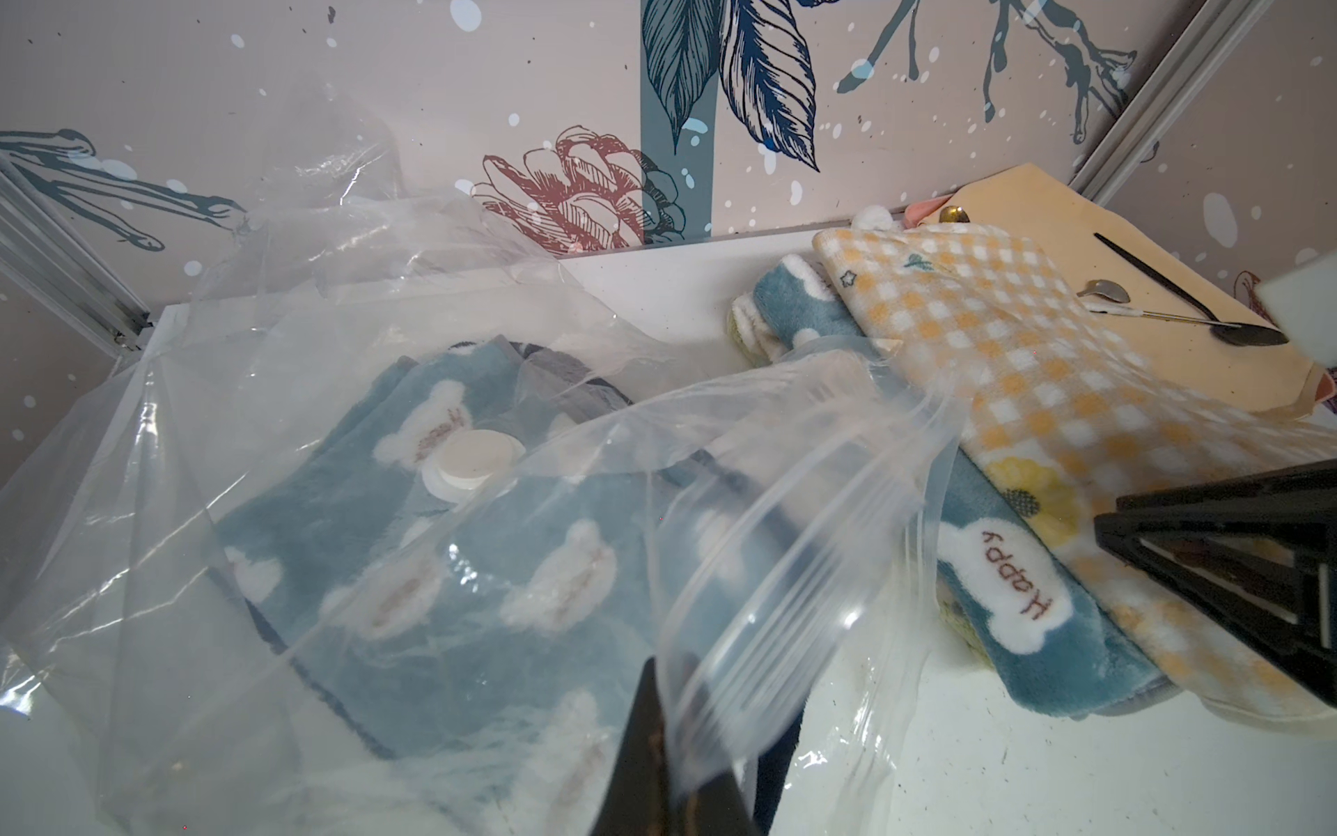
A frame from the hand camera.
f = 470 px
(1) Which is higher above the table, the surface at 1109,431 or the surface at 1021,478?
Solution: The surface at 1109,431
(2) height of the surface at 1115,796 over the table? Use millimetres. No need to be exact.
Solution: 0 millimeters
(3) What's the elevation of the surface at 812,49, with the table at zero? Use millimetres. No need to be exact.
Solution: 156 millimeters
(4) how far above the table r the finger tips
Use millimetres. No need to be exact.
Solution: 237 millimeters
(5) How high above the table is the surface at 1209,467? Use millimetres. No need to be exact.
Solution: 159 millimeters
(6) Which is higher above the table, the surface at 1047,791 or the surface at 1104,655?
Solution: The surface at 1104,655
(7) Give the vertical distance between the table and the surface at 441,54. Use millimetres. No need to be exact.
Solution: 171 millimeters
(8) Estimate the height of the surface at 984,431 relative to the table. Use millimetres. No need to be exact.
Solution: 117 millimeters
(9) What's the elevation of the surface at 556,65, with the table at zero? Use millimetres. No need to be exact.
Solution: 158 millimeters
